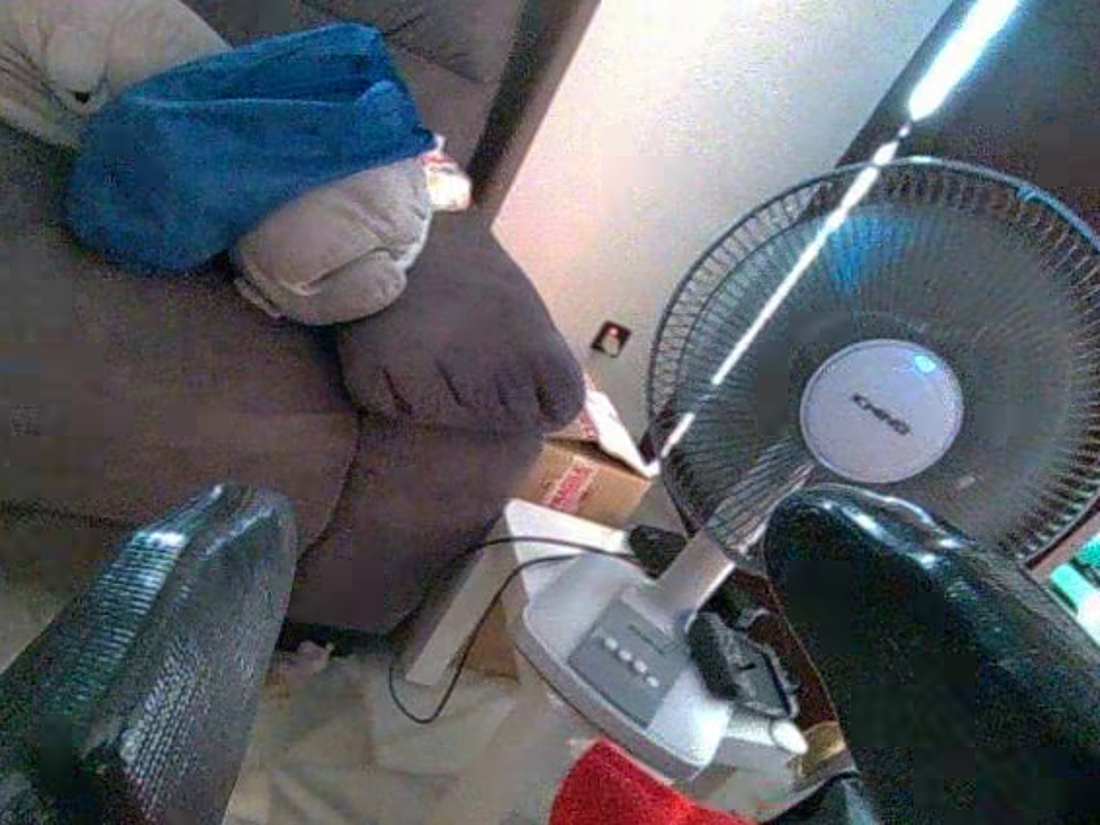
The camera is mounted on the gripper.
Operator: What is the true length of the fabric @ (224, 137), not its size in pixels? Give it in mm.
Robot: 390 millimetres end to end.
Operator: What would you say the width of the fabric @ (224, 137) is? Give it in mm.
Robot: Close to 192 millimetres.
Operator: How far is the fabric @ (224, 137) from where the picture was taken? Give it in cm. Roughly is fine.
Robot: Approximately 79 centimetres.
